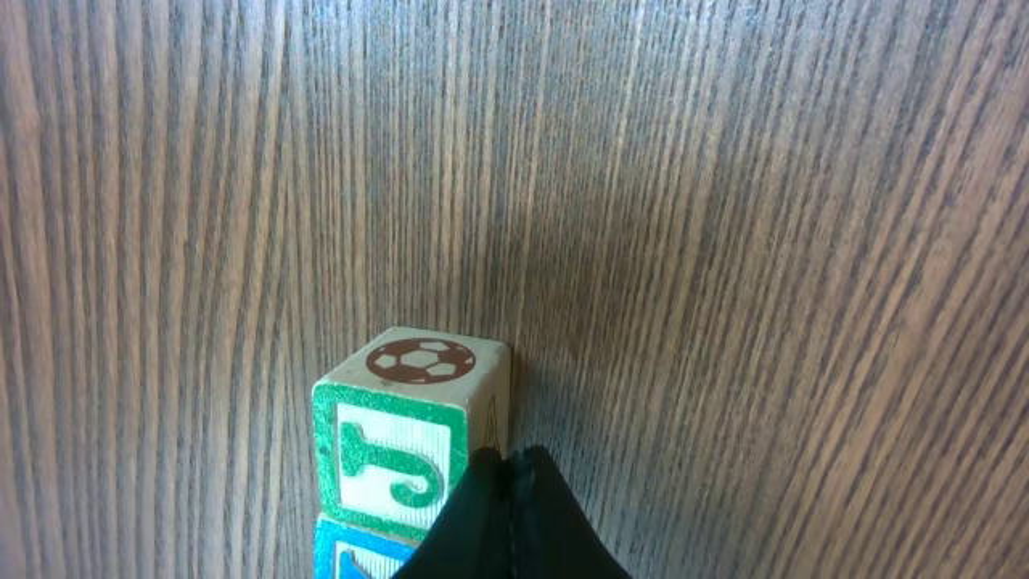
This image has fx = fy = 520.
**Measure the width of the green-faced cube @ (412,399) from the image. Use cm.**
3.7 cm

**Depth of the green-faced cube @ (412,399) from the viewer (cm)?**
8.8 cm

